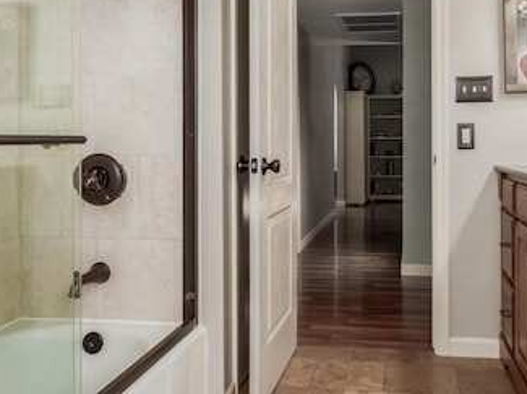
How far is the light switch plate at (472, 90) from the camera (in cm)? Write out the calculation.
Edge pixels: (455, 89), (493, 89)
Physical span ≈ 19.2 cm
Span in the image = 493 - 455 = 38 px
Focal length ≈ 550 px
Distance from the camera = focal length · physical span / span in the image = 550 · 19.2 / 38 = 277.9 cm
